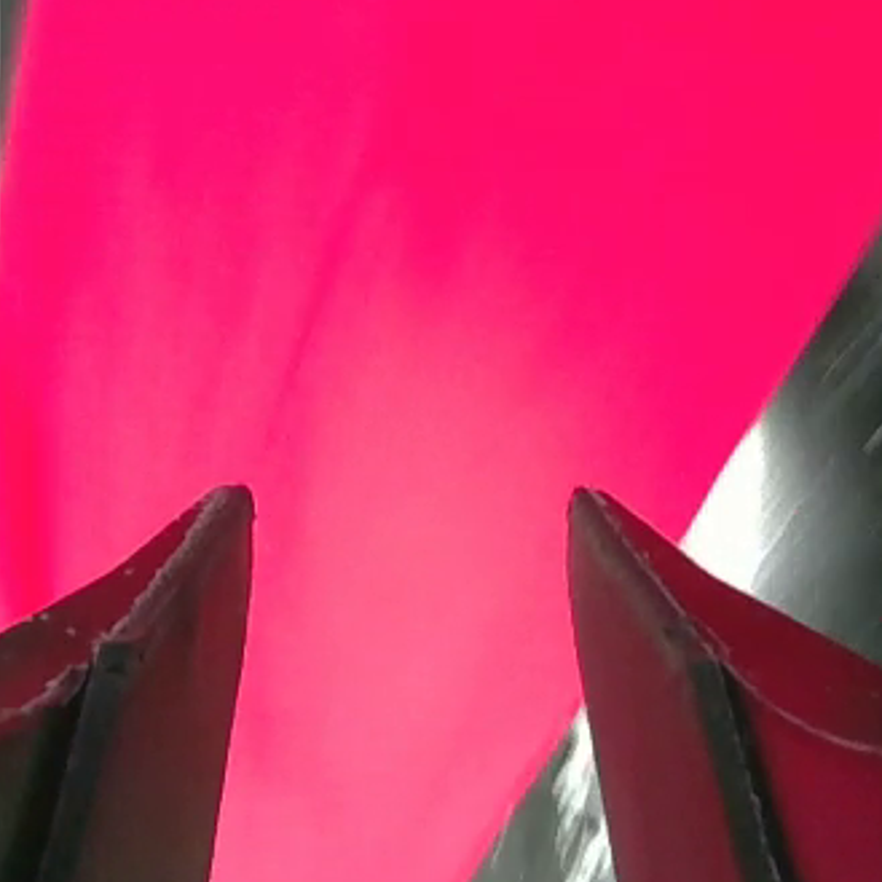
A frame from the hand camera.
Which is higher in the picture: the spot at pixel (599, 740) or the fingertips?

the fingertips

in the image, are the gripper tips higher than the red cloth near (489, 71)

no

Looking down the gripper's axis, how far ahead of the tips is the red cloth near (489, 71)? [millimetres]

144

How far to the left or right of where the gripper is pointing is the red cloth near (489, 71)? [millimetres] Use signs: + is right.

+20

